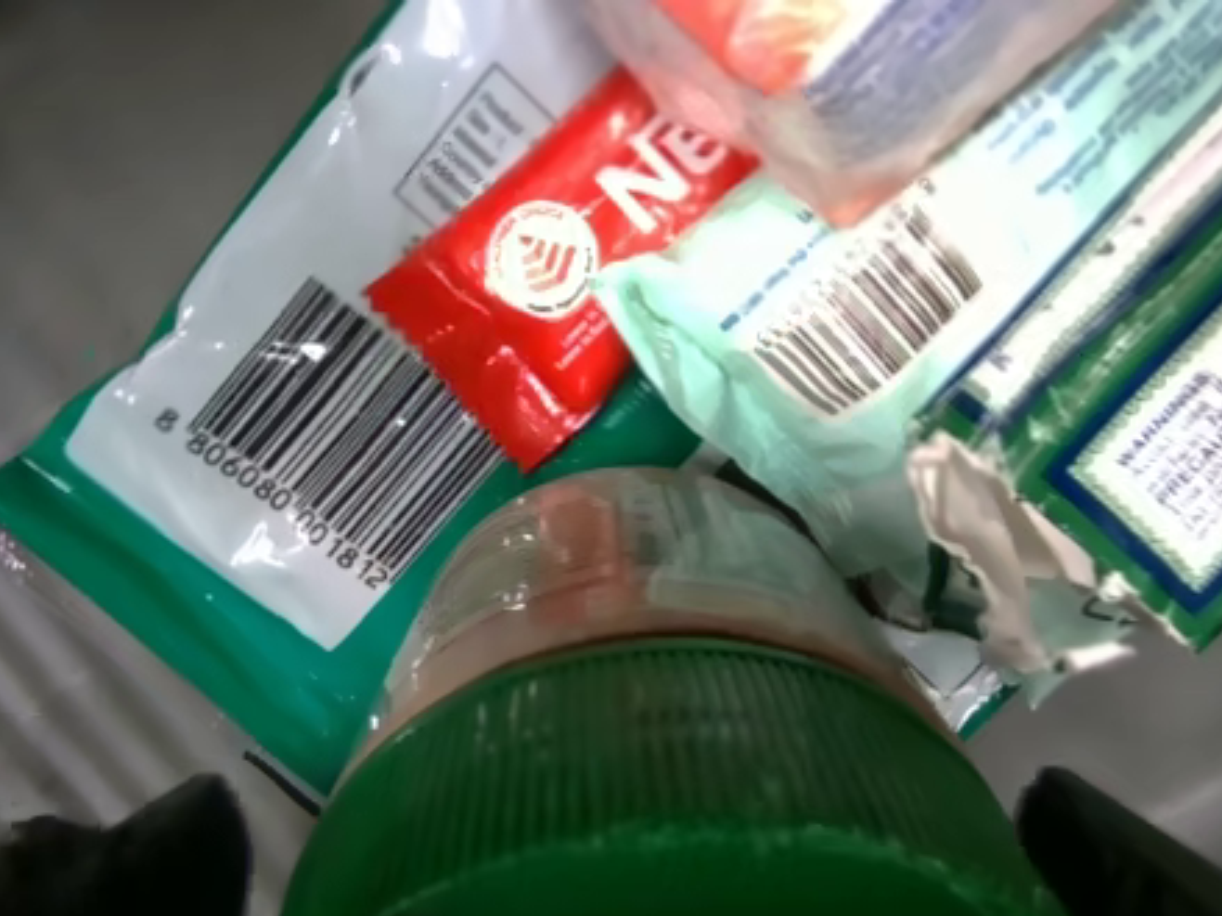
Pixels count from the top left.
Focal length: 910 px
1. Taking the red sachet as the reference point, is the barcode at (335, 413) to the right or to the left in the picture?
left
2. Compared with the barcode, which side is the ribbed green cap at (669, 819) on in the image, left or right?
right
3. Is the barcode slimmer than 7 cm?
Yes.
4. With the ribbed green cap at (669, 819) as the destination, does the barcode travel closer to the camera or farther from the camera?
closer
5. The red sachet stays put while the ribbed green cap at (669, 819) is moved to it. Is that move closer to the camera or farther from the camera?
farther
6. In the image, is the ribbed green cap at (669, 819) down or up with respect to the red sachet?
down
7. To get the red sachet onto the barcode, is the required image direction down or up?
down
